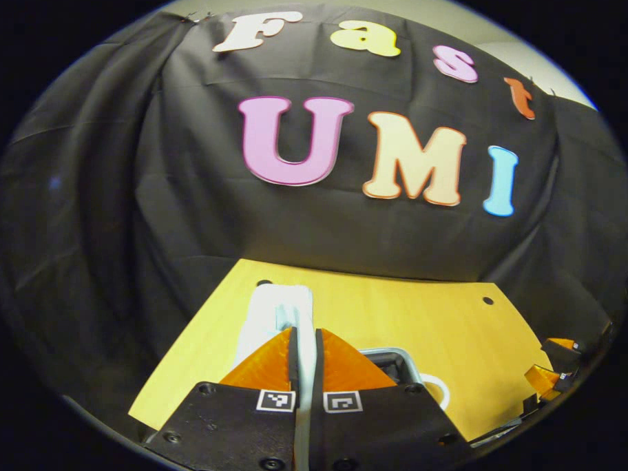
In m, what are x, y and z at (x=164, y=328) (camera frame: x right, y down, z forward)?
(-0.663, 0.461, 0.728)

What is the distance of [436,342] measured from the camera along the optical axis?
46.8 centimetres

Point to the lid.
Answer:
(264, 319)

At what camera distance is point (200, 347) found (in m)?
0.41

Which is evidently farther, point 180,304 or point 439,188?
point 180,304

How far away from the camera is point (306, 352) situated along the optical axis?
10.4 centimetres

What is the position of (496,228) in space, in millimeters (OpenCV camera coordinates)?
(695, -38, 629)

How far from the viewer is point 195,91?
505 mm

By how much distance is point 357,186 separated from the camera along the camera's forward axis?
63.7 cm

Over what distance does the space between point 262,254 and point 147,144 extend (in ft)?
2.17

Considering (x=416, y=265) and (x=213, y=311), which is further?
(x=416, y=265)

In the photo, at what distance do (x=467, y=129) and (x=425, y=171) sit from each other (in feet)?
0.77

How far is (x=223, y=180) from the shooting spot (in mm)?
660

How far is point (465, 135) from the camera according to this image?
50.3cm

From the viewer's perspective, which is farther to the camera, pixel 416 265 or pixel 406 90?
pixel 416 265

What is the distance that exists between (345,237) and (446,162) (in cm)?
43.6

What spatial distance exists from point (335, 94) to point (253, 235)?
59.0cm

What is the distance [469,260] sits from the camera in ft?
2.33
